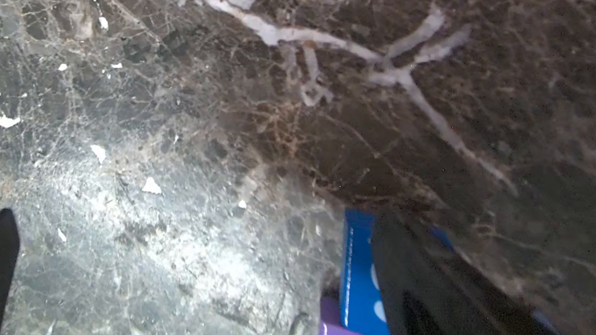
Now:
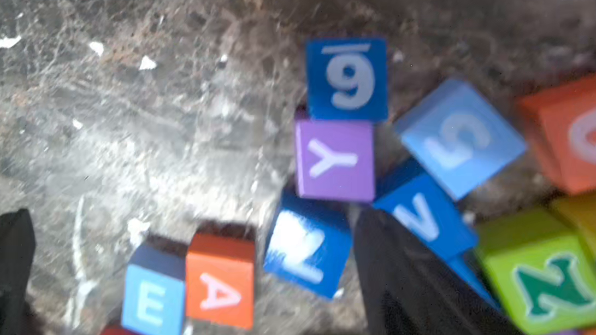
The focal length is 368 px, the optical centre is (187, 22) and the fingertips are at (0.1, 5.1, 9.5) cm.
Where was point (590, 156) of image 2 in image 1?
out of view
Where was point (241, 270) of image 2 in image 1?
out of view
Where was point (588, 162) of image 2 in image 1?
out of view
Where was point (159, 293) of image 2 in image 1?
out of view
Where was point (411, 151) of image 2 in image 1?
out of view
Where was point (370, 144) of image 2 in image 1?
out of view
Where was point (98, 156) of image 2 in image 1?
[78, 281]
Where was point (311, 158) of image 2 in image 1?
out of view
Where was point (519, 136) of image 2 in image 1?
out of view
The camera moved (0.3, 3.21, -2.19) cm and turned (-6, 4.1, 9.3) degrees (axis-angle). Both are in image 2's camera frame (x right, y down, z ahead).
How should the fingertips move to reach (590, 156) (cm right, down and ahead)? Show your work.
In image 1: out of view, so can't triangulate
Estimated depth ≈ 12.8 cm
Right of the camera ≈ 14.1 cm
Down from the camera ≈ 4.4 cm
Offset = (right, down, depth) − fingertips = (14.1, 4.4, 12.8) − (0.1, 5.1, 9.5) = (14.0, -0.7, 3.3) cm
Between the fingers? no
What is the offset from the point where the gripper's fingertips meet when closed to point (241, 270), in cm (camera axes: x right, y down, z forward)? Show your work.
In image 1: out of view, so can't triangulate
Estimated depth ≈ 16.3 cm
Right of the camera ≈ 2.4 cm
Down from the camera ≈ 10.3 cm
Offset = (right, down, depth) − fingertips = (2.4, 10.3, 16.3) − (0.1, 5.1, 9.5) = (2.3, 5.2, 6.8) cm
Between the fingers? no
